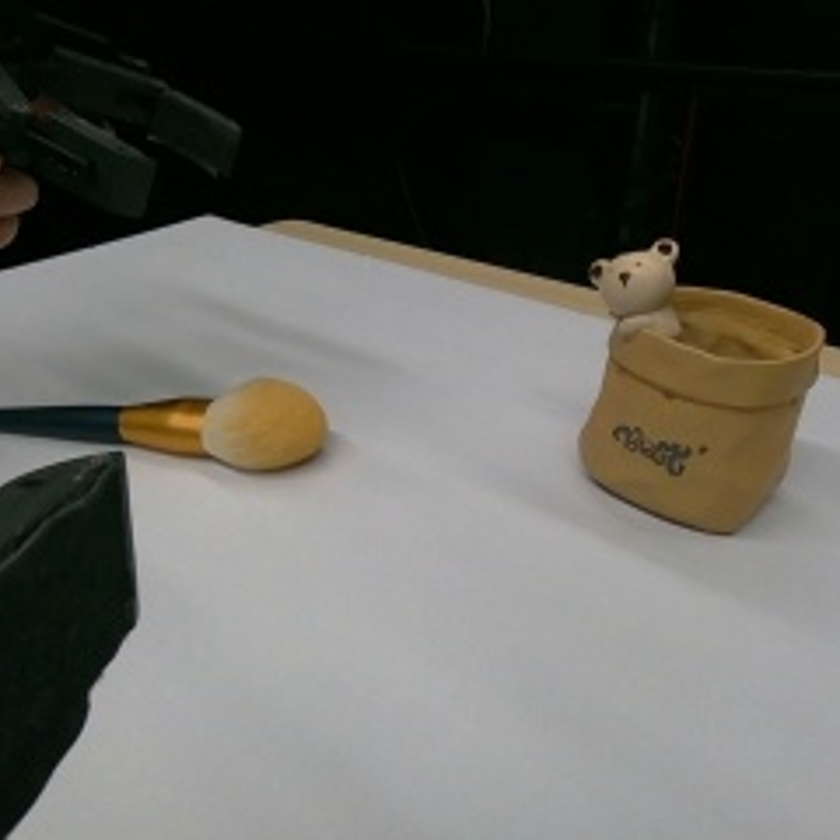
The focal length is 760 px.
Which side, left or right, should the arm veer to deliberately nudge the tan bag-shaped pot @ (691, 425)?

right

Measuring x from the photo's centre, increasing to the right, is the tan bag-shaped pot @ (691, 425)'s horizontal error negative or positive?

positive

